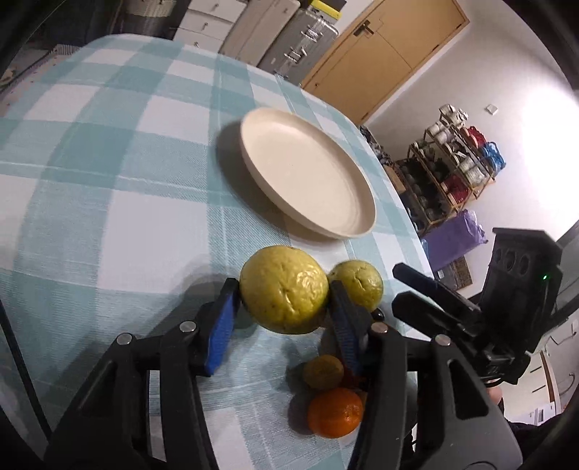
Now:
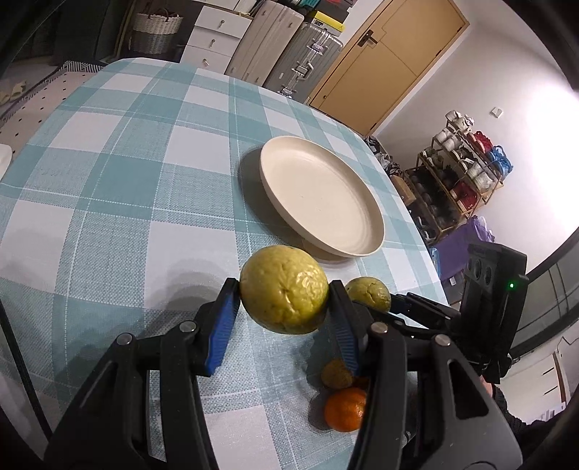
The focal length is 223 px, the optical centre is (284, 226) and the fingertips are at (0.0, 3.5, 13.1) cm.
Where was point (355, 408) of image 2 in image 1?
[341, 411]
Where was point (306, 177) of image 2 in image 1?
[291, 152]
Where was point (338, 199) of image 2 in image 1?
[326, 177]
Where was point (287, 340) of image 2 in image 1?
[271, 336]
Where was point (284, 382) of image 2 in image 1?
[260, 381]
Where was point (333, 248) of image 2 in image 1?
[320, 227]
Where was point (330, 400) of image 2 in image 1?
[314, 402]
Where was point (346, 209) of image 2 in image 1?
[334, 188]
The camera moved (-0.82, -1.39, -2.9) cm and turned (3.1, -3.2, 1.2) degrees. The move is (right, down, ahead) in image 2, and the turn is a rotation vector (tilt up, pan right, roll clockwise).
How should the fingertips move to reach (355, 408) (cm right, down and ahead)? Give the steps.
Same point in image 1: (341, 411)
Lens distortion: too large to triangulate
Estimated depth ≈ 13.8 cm
Right of the camera ≈ 6.1 cm
Down from the camera ≈ 15.8 cm
From the fingertips = (right, down, depth) − fingertips = (6.1, 15.8, 13.8) − (0.0, 3.5, 13.1) = (6.1, 12.3, 0.7) cm
Would the fingertips close on that exact spot? no
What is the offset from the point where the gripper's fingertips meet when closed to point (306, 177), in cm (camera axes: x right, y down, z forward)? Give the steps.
Same point in image 1: (291, 152)
Lens distortion: too large to triangulate
Estimated depth ≈ 34.8 cm
Right of the camera ≈ 3.5 cm
Down from the camera ≈ -7.8 cm
From the fingertips = (right, down, depth) − fingertips = (3.5, -7.8, 34.8) − (0.0, 3.5, 13.1) = (3.5, -11.3, 21.7) cm
Would the fingertips close on that exact spot? no
